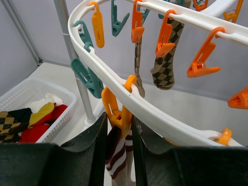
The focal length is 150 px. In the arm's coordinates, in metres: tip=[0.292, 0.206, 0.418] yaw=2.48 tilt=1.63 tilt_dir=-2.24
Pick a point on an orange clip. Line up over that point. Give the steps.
Orange clip: at (116, 110)
Spot straight below the gripper: (120, 114)
Error right in the image ≈ -0.003 m
Error up in the image ≈ -0.005 m (measured in the arm's xy plane; from this camera angle, the point appears above the landing spot)
Image right, in the arm's axes = (cos(yaw), sin(yaw)) = (cos(2.48), sin(2.48)) = (-0.789, 0.614)
Image up, in the arm's axes = (-sin(yaw), cos(yaw)) = (-0.614, -0.789)
Move = error right * image right + error up * image up = -0.003 * (-0.789, 0.614) + (-0.005) * (-0.614, -0.789) = (0.005, 0.002) m
New position = tip + move = (0.292, 0.206) + (0.005, 0.002) = (0.297, 0.208) m
Distance to move = sqrt(0.005^2 + 0.002^2) = 0.005 m
Already lined up (within 0.02 m)? 0.005 < 0.02, so yes
